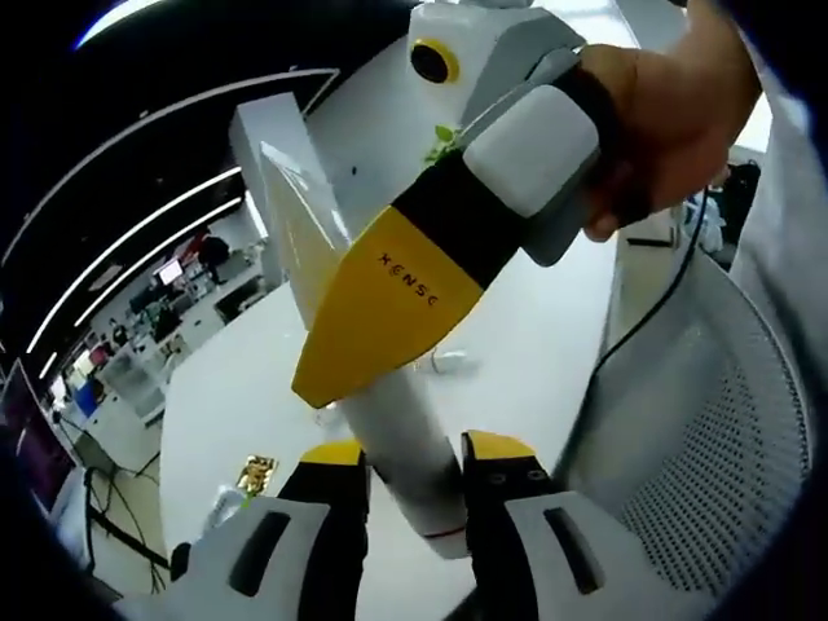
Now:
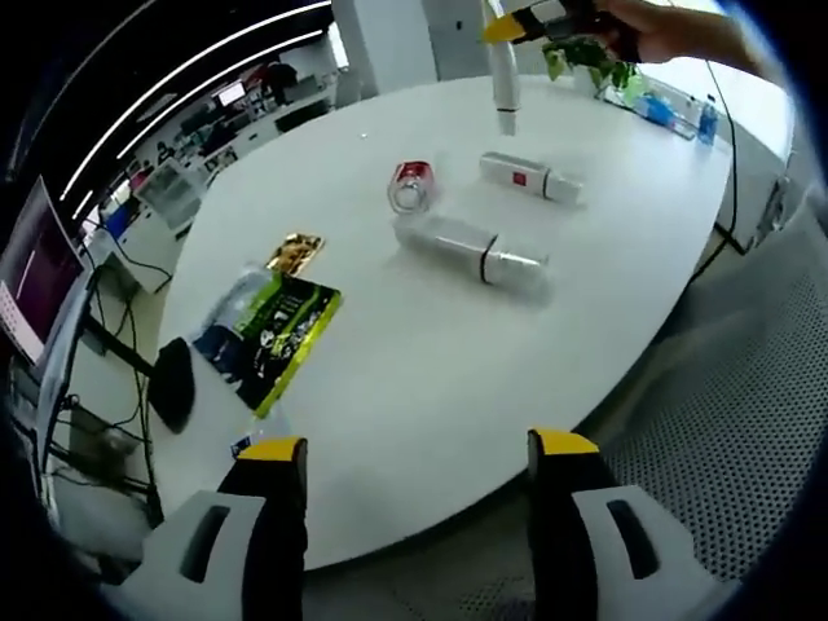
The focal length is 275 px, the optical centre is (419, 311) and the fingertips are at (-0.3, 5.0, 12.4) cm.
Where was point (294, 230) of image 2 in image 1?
[252, 454]
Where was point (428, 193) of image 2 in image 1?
[340, 406]
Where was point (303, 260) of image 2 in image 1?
[265, 479]
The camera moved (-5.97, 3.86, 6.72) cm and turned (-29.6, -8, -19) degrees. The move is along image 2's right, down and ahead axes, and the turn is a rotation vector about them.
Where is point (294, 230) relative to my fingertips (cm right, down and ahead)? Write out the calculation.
Same point in image 1: (252, 454)
Lens distortion: too large to triangulate
Depth ≈ 29.4 cm
Right of the camera ≈ -14.9 cm
Down from the camera ≈ -9.6 cm
Offset = (right, down, depth) - fingertips = (-14.9, -9.6, 29.4) - (-0.3, 5.0, 12.4) = (-14.6, -14.6, 17.0) cm
Between the fingers? no
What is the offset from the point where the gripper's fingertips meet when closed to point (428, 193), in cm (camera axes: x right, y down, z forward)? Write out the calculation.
Same point in image 1: (340, 406)
Lens distortion: too large to triangulate
Depth ≈ 26.5 cm
Right of the camera ≈ 1.0 cm
Down from the camera ≈ -12.1 cm
Offset = (right, down, depth) - fingertips = (1.0, -12.1, 26.5) - (-0.3, 5.0, 12.4) = (1.3, -17.1, 14.1) cm
Between the fingers? no
